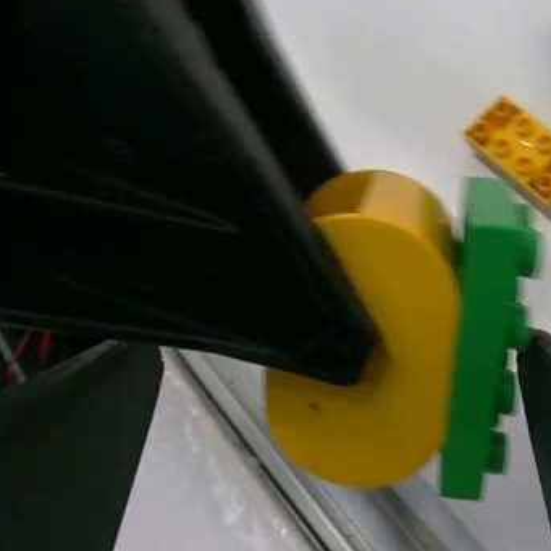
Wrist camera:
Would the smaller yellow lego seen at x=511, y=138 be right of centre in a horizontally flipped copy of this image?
No
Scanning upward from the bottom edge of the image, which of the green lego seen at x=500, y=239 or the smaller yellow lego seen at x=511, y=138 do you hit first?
The green lego
